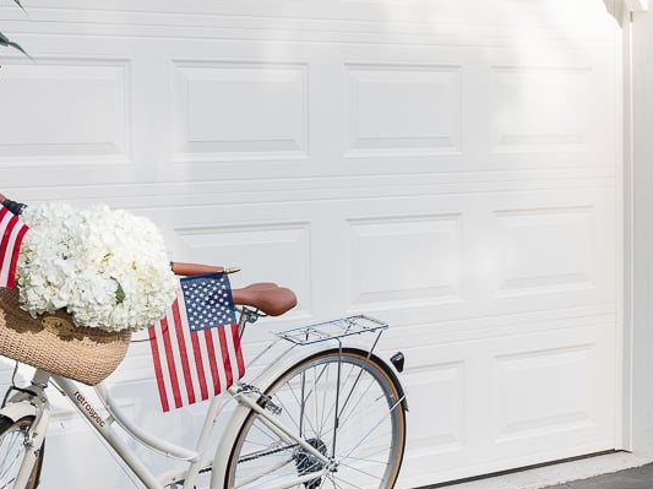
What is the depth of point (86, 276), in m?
2.635
